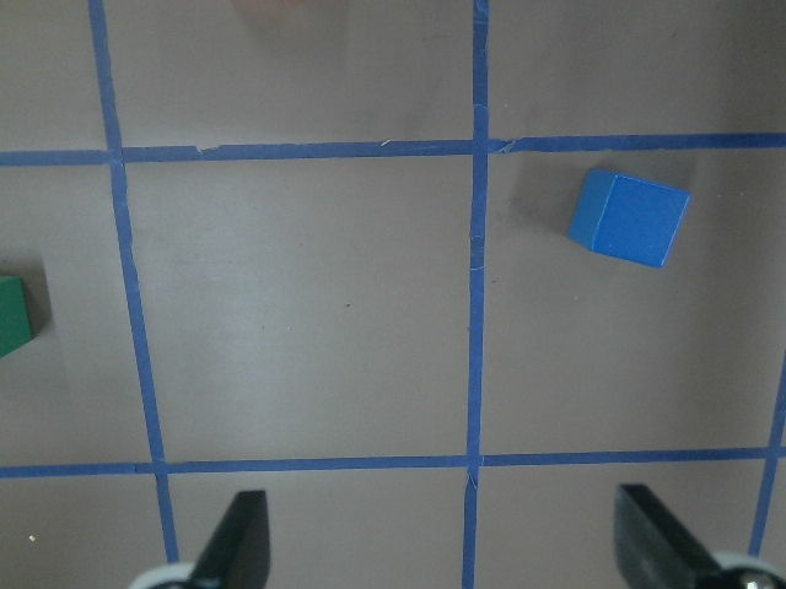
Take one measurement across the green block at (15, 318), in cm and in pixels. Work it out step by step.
Actual size ≈ 5.0 cm
Edge pixels: (15, 277), (15, 349)
Size in pixels = 349 - 277 = 72 px
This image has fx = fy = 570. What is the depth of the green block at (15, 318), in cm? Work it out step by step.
Depth = focal length · actual size / size in pixels = 570 · 5.0 / 72 = 39.6 cm
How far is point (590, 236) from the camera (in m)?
0.356
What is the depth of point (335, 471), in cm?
45.0
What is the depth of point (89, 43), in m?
0.364
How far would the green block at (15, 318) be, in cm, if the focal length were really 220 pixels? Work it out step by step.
Depth = focal length · actual size / size in pixels = 220 · 5.0 / 72 = 15.3 cm
